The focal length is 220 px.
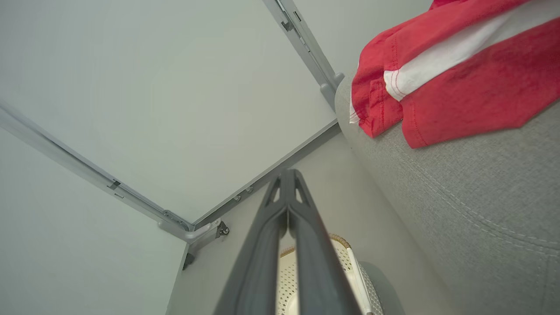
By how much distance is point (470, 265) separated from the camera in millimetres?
194

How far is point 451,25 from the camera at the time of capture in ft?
0.61

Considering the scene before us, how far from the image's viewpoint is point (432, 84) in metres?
0.21

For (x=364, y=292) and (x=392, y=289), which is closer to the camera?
(x=364, y=292)

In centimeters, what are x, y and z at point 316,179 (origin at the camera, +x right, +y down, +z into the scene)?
(15.2, 9.3, 86.7)

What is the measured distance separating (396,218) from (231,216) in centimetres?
79.7

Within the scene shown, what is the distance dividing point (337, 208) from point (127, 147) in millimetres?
884

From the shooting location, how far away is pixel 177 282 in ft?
2.90

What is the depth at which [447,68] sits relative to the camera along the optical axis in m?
0.20

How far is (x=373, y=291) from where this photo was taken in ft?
1.37

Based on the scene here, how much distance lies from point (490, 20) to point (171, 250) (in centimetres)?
114.5

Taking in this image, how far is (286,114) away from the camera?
0.90 metres

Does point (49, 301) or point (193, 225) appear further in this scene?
point (193, 225)

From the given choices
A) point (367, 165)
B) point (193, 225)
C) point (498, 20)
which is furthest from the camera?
point (193, 225)

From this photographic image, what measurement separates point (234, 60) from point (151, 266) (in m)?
0.86

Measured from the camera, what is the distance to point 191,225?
115.1 cm

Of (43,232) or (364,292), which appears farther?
(43,232)

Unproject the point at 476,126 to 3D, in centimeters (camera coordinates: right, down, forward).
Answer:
(18.7, -2.8, 19.8)

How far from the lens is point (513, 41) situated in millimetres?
164

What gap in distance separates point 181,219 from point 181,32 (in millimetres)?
881

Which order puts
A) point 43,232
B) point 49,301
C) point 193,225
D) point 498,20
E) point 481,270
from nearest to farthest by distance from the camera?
point 498,20, point 481,270, point 49,301, point 43,232, point 193,225

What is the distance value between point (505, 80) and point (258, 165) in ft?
2.93

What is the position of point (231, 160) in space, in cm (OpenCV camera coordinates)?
(-22.1, 1.8, 98.6)
